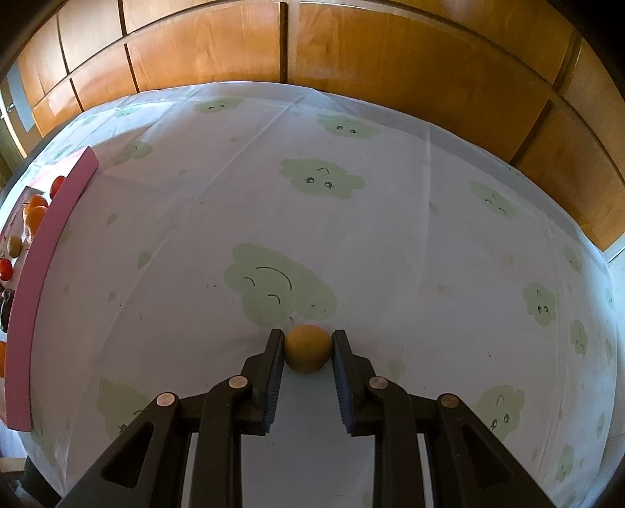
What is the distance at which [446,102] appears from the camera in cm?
22.4

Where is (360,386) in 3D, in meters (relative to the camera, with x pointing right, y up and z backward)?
(0.019, -0.040, -0.077)

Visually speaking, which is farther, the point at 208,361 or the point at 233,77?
the point at 233,77

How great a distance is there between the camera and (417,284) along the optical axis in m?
0.143

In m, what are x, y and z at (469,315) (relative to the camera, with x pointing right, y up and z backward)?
(0.110, -0.029, -0.135)

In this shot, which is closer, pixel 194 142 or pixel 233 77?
pixel 194 142

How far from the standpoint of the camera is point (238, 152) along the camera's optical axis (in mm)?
188

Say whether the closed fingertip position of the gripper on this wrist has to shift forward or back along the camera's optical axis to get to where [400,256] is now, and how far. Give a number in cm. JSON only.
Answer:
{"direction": "forward", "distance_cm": 2.2}

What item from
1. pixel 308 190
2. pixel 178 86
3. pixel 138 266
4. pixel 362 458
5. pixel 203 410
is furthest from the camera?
pixel 178 86

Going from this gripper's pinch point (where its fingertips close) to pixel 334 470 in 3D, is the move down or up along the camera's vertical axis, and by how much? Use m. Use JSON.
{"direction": "down", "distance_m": 0.064}

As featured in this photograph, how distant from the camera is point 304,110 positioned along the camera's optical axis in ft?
0.758

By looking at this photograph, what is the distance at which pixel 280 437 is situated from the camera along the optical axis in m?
0.099

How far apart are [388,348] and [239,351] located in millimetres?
81

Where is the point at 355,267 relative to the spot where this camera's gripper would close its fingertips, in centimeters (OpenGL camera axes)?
(2.8, 4.0, -1.6)

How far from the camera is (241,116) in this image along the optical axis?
0.220 m

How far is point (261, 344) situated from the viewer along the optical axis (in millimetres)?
120

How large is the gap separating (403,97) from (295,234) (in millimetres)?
275

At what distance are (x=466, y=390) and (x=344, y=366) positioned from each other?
0.312 ft

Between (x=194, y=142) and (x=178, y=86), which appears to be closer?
(x=194, y=142)

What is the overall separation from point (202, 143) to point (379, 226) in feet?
0.597

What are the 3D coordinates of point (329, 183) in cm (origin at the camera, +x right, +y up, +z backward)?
(1.7, 6.9, -17.6)

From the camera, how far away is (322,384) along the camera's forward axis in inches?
4.45

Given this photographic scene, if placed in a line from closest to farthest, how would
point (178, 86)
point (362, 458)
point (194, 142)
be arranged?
point (362, 458)
point (194, 142)
point (178, 86)

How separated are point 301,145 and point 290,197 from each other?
0.227 ft

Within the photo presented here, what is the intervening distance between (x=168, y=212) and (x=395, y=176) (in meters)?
0.187

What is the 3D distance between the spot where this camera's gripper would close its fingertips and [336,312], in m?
0.021

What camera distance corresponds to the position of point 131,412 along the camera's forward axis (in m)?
0.092
